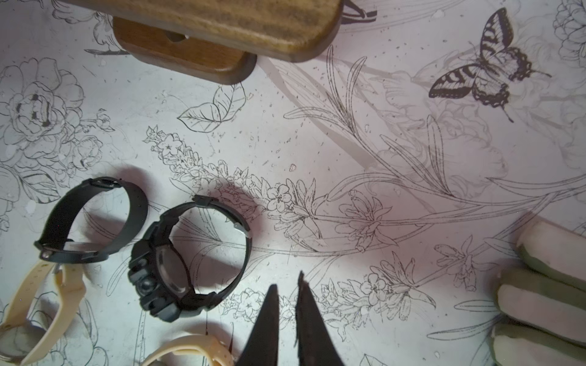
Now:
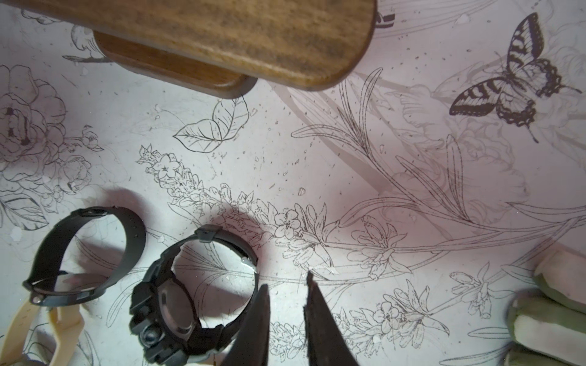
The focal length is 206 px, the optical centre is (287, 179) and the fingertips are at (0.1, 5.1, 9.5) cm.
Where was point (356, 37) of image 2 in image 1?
[328, 7]
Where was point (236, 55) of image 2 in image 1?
[229, 26]
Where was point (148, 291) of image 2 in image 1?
[147, 247]
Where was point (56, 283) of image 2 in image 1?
[64, 246]
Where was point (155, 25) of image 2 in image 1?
[165, 3]
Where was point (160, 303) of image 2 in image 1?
[157, 261]
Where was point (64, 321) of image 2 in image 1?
[68, 285]
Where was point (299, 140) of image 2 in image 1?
[291, 120]
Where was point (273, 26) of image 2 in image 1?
[260, 1]
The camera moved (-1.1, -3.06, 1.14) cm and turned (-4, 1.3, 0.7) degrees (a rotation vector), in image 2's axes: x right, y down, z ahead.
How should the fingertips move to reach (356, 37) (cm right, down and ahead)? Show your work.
Same point in image 1: (328, 7)
Lens distortion: small, but non-square pixels can throw off triangulation
Estimated depth ≈ 8.1 cm
Right of the camera ≈ 2.7 cm
Down from the camera ≈ -5.2 cm
From the fingertips = (right, down, depth) - fingertips = (2.7, -5.2, 8.1) - (0.1, 5.1, 9.5) = (2.6, -10.3, -1.4) cm
Between the fingers? no
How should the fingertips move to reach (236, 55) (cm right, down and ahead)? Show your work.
Same point in image 1: (229, 26)
Lens distortion: small, but non-square pixels can throw off triangulation
Estimated depth ≈ 8.8 cm
Right of the camera ≈ -2.2 cm
Down from the camera ≈ -4.9 cm
From the fingertips = (right, down, depth) - fingertips = (-2.2, -4.9, 8.8) - (0.1, 5.1, 9.5) = (-2.3, -10.0, -0.7) cm
Between the fingers? no
